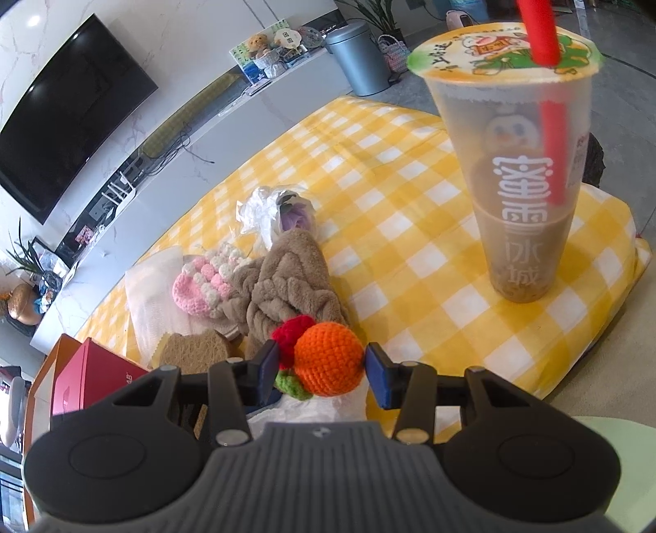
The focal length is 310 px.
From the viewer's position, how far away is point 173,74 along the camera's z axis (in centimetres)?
127.6

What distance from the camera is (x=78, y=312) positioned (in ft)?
5.429

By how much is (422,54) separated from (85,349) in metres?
0.364

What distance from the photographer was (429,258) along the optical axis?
0.244m

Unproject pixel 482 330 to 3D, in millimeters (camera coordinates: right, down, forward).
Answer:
(111, 38, 192)

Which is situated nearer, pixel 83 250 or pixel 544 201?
pixel 544 201

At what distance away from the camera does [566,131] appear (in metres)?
0.073

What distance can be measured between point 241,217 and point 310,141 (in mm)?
206

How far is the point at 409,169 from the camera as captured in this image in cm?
31.4

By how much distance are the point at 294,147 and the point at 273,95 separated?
118.4 centimetres

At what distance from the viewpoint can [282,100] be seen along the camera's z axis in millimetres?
1423

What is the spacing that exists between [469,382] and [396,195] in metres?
0.252

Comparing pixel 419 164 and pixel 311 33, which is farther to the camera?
pixel 311 33

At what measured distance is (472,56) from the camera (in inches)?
3.31

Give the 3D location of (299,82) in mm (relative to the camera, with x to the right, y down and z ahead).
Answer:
(-124, -1026, 1387)

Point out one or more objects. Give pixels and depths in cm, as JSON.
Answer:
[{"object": "tall milk tea cup", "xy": [521, 185], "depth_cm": 10.3}, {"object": "red box", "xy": [90, 381], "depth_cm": 21.3}, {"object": "crocheted toy", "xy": [328, 359], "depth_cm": 12.4}, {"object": "brown cloth", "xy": [287, 279], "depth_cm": 22.7}]

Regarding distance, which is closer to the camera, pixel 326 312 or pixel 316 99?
pixel 326 312

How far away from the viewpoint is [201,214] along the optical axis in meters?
0.515
